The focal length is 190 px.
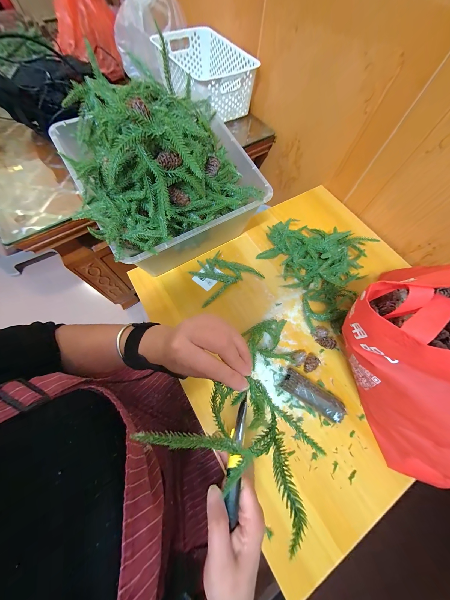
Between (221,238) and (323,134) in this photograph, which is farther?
(323,134)

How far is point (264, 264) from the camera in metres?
0.459

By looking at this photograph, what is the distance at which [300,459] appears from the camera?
1.044 ft

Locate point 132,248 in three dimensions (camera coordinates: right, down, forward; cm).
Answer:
(-13.6, -7.6, 28.5)

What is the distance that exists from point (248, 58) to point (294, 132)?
0.245 m

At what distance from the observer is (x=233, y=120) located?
638mm

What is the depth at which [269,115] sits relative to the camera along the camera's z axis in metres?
0.632

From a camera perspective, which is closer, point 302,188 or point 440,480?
point 440,480

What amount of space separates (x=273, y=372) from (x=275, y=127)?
2.536ft

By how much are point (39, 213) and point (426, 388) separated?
0.785 metres

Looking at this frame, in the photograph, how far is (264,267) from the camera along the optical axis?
456mm

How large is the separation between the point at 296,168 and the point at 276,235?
337 millimetres

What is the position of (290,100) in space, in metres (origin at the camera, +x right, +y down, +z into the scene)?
(0.198, -0.598, 0.577)

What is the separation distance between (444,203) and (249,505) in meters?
0.611

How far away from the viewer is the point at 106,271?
67.1 centimetres

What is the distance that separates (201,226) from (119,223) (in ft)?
0.390

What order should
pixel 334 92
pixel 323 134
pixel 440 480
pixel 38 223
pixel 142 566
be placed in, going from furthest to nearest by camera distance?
pixel 323 134 > pixel 334 92 > pixel 38 223 > pixel 440 480 > pixel 142 566

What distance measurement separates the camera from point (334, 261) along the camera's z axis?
0.409 metres

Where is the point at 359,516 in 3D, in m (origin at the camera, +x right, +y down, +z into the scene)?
(0.205, 0.331, 0.294)

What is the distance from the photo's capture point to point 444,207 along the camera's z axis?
0.390 m

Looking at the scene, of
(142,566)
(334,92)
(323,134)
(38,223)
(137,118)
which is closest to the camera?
(142,566)

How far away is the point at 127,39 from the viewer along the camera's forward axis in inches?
25.35
